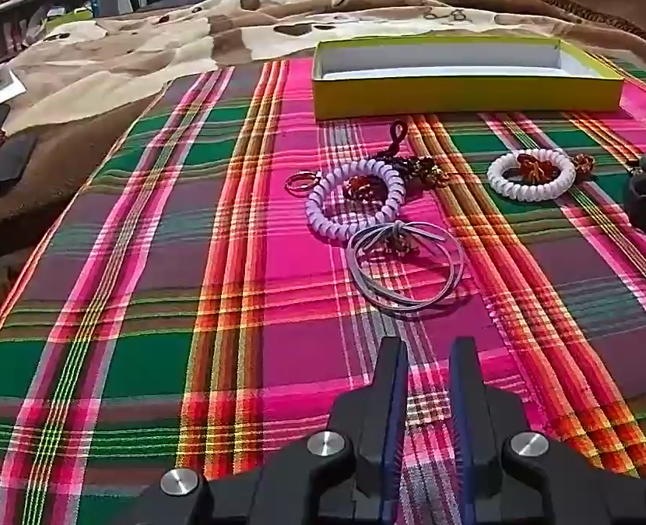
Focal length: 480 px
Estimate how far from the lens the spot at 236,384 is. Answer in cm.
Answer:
17.8 centimetres, roughly.
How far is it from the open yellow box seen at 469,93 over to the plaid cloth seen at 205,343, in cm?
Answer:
That's roughly 29.3 centimetres.
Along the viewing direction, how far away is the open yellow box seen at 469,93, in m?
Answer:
Close to 0.363 metres.
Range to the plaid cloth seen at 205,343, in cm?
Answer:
Estimated at 19.6 centimetres.
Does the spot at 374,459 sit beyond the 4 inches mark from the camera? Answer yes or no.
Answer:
no
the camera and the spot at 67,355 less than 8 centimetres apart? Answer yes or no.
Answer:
no
